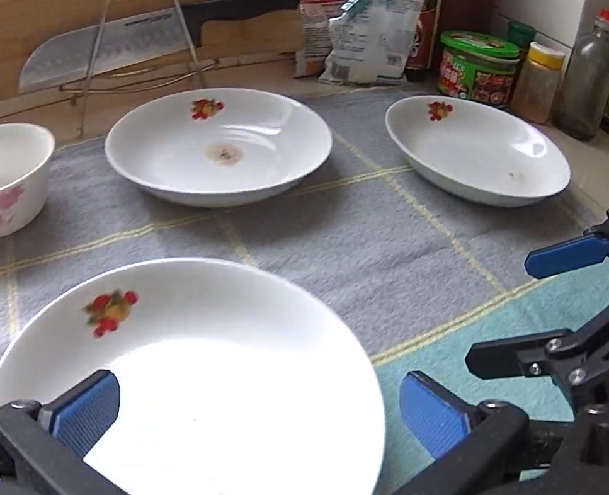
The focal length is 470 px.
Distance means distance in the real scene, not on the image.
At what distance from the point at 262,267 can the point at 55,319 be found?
0.13 meters

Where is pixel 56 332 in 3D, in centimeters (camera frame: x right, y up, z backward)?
(-12.4, -4.3, -21.0)

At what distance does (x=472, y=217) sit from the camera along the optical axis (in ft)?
1.18

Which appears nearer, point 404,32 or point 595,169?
point 595,169

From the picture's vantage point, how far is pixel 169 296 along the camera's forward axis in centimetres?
24.4

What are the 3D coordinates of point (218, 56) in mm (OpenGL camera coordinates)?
(-85, 197, -451)

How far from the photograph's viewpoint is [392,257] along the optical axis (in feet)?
1.02

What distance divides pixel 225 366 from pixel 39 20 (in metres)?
0.36

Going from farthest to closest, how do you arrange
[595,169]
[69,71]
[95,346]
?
[595,169] → [69,71] → [95,346]

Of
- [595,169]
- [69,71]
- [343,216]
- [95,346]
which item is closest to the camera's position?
[95,346]

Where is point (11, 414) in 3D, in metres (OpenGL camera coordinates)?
(-0.061, -0.035, -0.080)

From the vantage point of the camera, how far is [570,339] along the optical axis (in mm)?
162

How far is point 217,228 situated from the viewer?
1.047ft

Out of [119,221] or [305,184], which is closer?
[119,221]

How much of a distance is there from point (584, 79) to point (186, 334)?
1.772ft

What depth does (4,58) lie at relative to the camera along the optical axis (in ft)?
1.13

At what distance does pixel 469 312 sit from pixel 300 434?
13.9cm

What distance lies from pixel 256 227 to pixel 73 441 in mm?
232

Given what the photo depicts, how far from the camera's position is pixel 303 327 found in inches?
9.17

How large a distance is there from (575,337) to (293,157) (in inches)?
10.53

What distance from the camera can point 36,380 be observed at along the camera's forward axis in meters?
0.19

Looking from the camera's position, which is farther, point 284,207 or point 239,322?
point 284,207

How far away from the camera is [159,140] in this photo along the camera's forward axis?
38.5 centimetres
